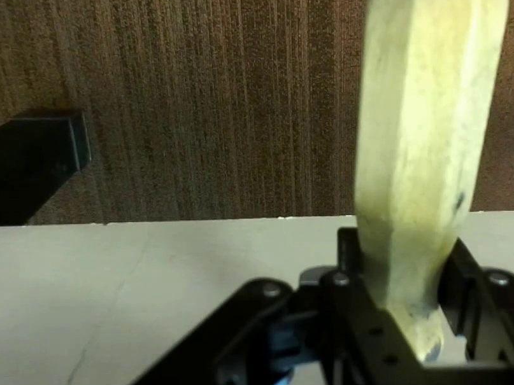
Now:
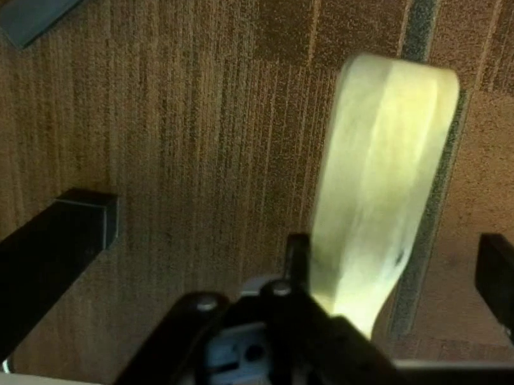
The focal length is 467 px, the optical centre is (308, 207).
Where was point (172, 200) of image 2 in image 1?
[144, 104]
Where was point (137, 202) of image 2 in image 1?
[106, 114]
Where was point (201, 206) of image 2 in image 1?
[178, 106]
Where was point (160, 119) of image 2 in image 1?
[111, 8]
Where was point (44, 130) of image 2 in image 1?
out of view
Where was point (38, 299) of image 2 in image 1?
[9, 204]
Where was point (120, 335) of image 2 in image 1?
hidden
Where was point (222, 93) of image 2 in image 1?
out of view
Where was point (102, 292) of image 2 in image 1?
hidden
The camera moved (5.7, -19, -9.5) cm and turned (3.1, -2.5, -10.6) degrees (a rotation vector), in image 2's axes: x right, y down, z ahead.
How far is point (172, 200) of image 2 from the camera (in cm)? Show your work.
Same point in image 1: (144, 104)
Lens distortion: small
Without the rotation = (144, 104) rotated by (-3.1, 2.5, 10.6) degrees = (187, 106)
Parallax in y = 106 − 200 = -94 px
Pixels from centre = 106 − 207 = -101 px
Depth = (focal length × move down − pixels from centre × move ahead) / parallax = (467 × (-19) − (-101) × (-9.5)) / (-94) = (-8873 − 959.5) / (-94) = -9832.5 / (-94) = 104.6 cm
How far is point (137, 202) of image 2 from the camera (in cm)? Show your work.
Same point in image 1: (106, 114)
Lens distortion: small
Without the rotation = (106, 114) rotated by (-3.1, 2.5, 10.6) degrees = (149, 109)
Parallax in y = 109 − 202 = -93 px
Pixels from centre = 109 − 207 = -98 px
Depth = (focal length × move down − pixels from centre × move ahead) / parallax = (467 × (-19) − (-98) × (-9.5)) / (-93) = (-8873 − 931) / (-93) = -9804 / (-93) = 105.4 cm
